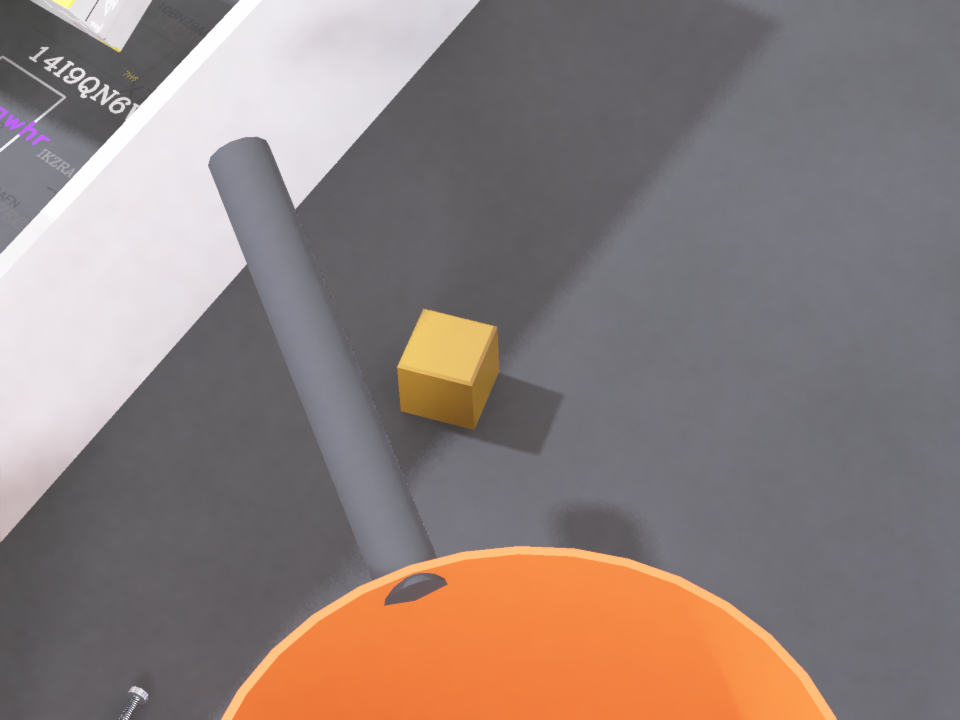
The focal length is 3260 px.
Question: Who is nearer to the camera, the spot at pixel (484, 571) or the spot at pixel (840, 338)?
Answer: the spot at pixel (484, 571)

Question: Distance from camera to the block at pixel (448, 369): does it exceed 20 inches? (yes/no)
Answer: yes

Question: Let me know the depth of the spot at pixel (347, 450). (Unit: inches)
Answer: 41 inches

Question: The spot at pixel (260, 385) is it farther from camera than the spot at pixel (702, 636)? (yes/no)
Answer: yes

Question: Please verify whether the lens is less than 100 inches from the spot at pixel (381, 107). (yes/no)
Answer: yes

